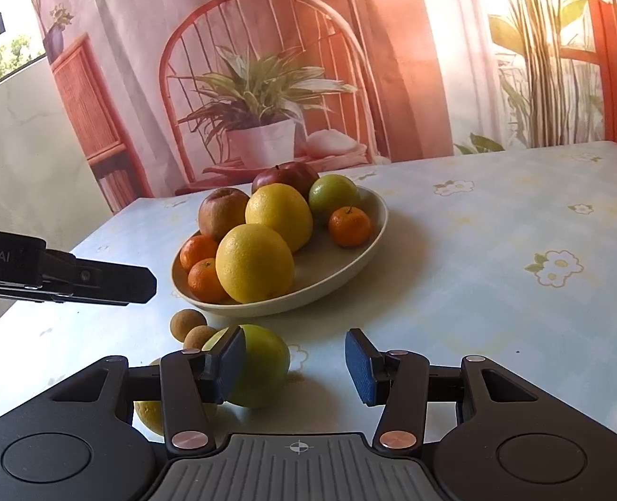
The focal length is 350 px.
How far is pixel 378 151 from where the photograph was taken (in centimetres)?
56.7

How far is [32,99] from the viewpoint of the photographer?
747 mm

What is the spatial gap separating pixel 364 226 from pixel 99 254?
410 mm

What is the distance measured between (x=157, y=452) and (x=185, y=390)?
0.026 metres

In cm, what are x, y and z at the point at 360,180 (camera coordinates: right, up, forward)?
(6.5, 8.6, 42.7)

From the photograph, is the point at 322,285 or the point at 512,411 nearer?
the point at 512,411

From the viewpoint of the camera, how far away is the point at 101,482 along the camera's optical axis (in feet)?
0.126

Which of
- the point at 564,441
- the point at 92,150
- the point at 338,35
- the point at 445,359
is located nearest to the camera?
the point at 564,441

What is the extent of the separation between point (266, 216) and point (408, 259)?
11.5cm

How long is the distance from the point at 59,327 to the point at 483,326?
15.86 inches

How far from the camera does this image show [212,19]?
49.6 cm

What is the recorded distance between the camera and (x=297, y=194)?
0.291 meters

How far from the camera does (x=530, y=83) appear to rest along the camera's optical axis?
0.421m

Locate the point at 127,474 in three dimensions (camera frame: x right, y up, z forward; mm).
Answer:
(-28, -35, 42)

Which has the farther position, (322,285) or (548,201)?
(548,201)

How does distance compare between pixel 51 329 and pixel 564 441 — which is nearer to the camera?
pixel 564 441

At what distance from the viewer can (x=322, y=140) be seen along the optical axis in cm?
57.8

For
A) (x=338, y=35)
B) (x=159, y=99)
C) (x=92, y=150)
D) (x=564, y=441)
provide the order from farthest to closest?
(x=92, y=150) → (x=159, y=99) → (x=338, y=35) → (x=564, y=441)

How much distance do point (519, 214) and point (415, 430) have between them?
0.901 ft

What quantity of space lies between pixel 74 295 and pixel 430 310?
0.200 metres

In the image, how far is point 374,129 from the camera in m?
0.548

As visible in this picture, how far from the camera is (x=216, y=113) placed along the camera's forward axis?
1.998ft

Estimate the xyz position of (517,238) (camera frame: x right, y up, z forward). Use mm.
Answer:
(164, 9, 243)
